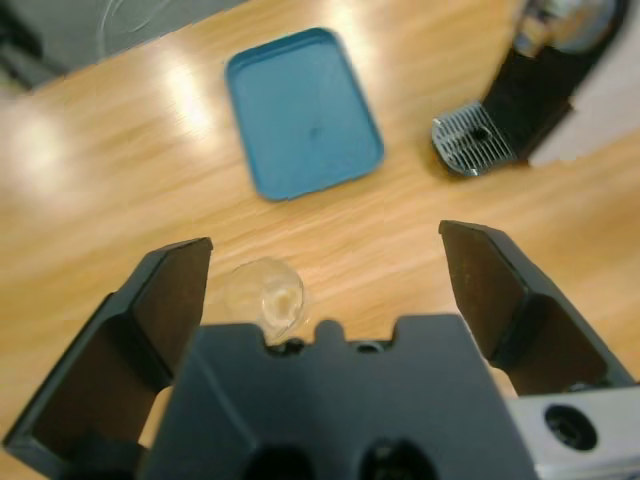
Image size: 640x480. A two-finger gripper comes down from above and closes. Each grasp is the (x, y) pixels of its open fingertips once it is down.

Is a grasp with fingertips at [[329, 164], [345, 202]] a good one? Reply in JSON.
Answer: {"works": true}

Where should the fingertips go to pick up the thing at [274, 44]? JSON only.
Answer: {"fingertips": [[348, 94], [367, 87]]}

